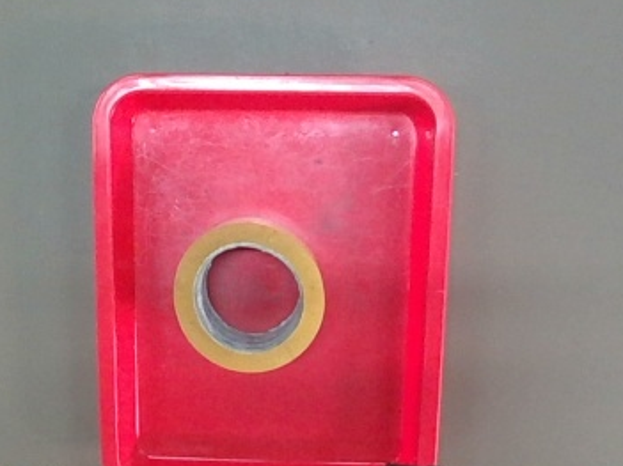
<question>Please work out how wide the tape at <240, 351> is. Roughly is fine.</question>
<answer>Maybe 11 centimetres.</answer>
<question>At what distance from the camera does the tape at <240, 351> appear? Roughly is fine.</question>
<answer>Somewhere near 51 centimetres.</answer>
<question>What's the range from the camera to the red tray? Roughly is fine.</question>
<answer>Depth: 54 centimetres.</answer>
